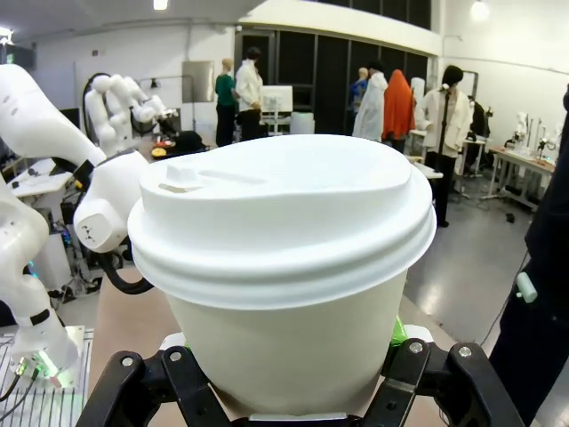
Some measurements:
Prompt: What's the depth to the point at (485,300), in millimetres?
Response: 2180 mm

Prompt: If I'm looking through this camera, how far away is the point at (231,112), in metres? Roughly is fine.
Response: 4.52 m

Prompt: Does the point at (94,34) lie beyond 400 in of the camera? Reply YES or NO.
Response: NO

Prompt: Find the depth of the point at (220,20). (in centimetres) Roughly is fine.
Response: 528 cm

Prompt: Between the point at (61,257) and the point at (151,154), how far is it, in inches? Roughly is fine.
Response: 40 in

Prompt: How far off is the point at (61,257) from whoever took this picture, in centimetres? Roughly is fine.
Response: 196 cm

